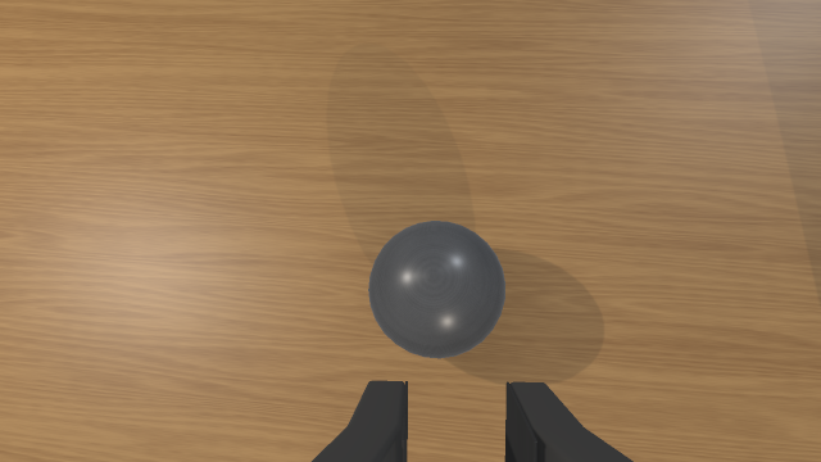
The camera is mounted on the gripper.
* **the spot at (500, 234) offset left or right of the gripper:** 37 millimeters right.
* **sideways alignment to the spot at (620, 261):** 100 millimeters right.
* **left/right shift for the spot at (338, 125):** 58 millimeters left.
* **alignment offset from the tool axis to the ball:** 1 millimeter left / 15 millimeters up.
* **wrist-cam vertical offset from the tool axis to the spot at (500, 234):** 33 millimeters up.
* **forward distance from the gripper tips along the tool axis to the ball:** 107 millimeters.
